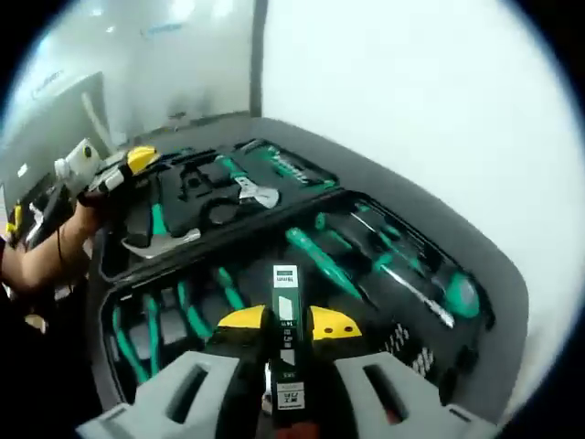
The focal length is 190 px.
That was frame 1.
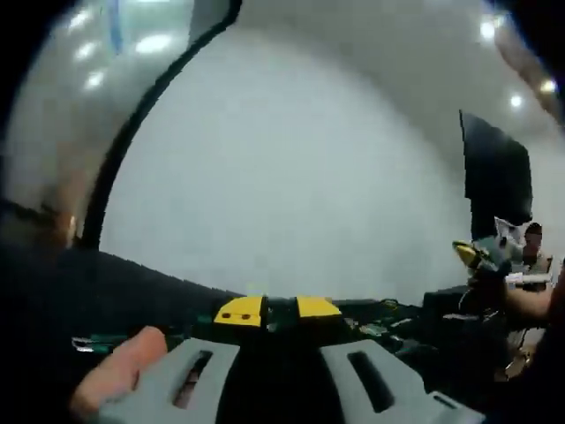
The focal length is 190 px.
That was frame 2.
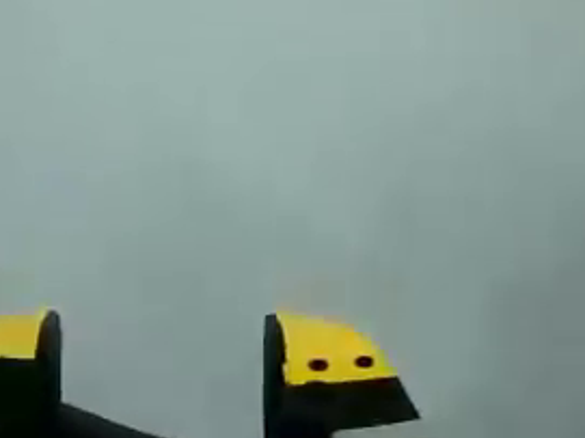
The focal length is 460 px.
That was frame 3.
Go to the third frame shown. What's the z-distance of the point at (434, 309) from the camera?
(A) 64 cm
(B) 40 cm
A
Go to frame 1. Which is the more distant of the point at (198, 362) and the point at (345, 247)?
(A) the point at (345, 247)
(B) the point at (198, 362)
A
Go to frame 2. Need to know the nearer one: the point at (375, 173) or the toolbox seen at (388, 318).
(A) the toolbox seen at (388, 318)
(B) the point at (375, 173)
A
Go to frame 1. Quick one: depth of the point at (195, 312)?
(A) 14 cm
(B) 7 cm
A
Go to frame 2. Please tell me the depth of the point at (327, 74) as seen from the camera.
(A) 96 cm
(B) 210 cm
A
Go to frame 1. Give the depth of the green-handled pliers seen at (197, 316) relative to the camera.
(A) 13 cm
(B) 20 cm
A
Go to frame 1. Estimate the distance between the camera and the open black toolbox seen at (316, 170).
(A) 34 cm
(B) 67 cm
A
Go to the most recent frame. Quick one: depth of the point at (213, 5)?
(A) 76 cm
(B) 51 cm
A
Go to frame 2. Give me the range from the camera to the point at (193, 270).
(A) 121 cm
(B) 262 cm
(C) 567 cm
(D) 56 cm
D
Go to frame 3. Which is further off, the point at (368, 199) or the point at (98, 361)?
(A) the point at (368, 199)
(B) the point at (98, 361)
A
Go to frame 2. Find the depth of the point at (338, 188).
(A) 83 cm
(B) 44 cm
A
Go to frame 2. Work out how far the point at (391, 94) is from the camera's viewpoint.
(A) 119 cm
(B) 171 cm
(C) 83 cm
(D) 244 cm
A
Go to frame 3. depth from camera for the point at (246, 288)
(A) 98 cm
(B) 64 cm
B
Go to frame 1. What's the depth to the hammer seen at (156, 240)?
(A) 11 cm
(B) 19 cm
B
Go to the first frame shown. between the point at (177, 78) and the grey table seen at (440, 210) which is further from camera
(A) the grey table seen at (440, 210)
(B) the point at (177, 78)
B
